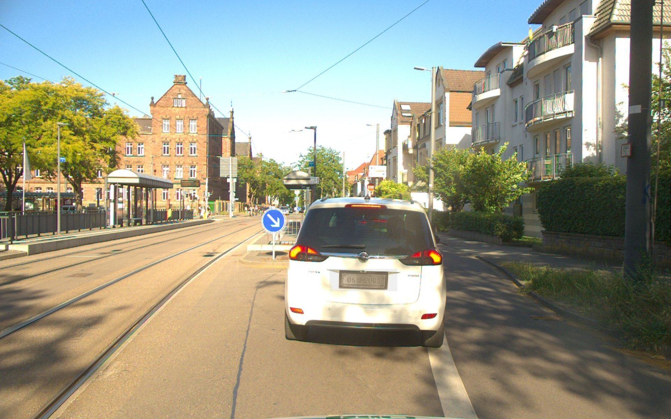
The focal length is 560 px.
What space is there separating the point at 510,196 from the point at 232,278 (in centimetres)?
2592

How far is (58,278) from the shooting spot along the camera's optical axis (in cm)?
1204

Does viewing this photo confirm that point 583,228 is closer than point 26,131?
Yes

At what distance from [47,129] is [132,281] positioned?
48138 millimetres

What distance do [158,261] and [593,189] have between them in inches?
490

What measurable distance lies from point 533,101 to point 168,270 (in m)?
23.1

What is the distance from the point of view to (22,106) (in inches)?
2035

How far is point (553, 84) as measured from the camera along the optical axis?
28.0 m

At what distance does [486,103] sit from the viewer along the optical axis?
3795cm

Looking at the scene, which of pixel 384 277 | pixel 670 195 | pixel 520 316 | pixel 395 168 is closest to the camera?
pixel 384 277

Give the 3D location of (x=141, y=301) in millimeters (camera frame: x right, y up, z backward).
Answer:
(-3195, -1462, -9024)

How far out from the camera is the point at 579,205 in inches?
652

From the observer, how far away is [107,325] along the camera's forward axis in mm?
7278

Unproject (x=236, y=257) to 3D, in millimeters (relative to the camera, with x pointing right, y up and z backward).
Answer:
(-3142, -1469, -17036)

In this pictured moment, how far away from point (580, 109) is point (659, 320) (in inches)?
811

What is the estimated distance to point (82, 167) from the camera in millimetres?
51710

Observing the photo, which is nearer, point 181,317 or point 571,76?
point 181,317

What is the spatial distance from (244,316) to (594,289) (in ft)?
17.0

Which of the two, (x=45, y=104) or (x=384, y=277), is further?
(x=45, y=104)

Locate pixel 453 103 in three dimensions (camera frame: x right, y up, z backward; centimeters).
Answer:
(1000, 865, -4993)

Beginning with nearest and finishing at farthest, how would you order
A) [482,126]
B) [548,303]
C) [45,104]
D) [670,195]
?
[548,303] < [670,195] < [482,126] < [45,104]

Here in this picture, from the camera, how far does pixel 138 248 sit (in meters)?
20.7

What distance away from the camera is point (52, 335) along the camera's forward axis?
6785 mm
